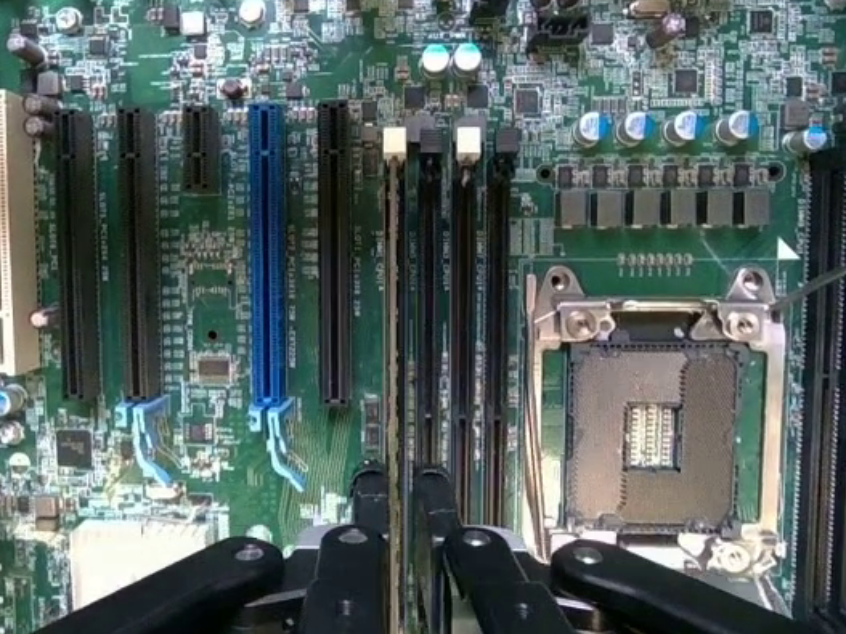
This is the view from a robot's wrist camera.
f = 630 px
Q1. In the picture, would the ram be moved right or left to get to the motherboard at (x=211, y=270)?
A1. left

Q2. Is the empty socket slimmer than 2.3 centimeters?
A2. no

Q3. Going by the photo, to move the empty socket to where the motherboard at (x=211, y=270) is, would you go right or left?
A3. left

